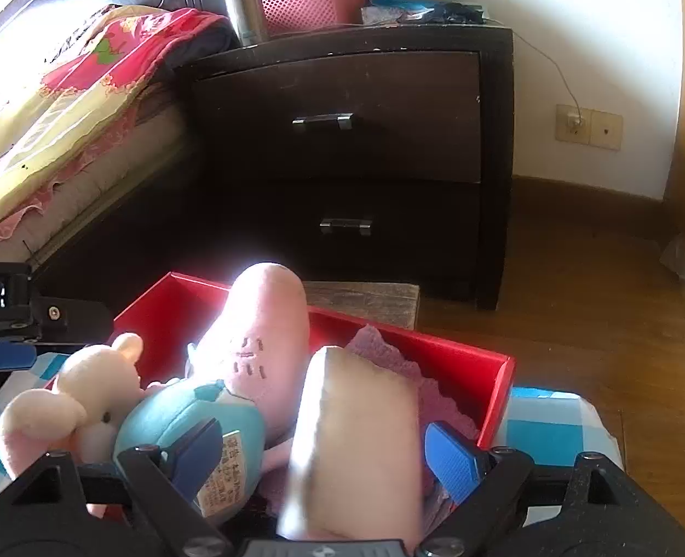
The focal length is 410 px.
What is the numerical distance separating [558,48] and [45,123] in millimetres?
991

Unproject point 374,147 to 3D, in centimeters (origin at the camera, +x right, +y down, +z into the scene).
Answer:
(4.9, -19.4, 58.3)

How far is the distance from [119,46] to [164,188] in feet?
1.08

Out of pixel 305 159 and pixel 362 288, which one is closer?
pixel 362 288

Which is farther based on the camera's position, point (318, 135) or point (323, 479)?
point (318, 135)

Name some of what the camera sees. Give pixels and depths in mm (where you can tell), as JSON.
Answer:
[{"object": "dark nightstand", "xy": [364, 132], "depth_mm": 572}, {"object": "white sponge block", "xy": [358, 444]}, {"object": "red box", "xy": [461, 353], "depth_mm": 214}, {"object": "small cream bear plush", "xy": [96, 383], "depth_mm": 177}, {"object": "blue dress", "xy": [188, 419]}, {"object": "purple cloth", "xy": [390, 367]}]

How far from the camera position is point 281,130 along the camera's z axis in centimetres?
61.0

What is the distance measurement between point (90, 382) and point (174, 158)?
0.58 meters

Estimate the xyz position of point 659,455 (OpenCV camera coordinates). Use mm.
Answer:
(471, 235, 418)

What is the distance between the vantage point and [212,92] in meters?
0.60

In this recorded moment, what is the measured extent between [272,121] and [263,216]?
0.19 metres

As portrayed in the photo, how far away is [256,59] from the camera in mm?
558

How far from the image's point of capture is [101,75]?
0.57 metres

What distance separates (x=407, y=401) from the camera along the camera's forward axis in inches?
7.67

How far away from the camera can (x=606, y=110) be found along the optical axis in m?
0.74

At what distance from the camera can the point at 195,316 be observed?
0.34 m

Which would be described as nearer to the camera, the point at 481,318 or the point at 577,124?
the point at 481,318

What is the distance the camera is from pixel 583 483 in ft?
0.21
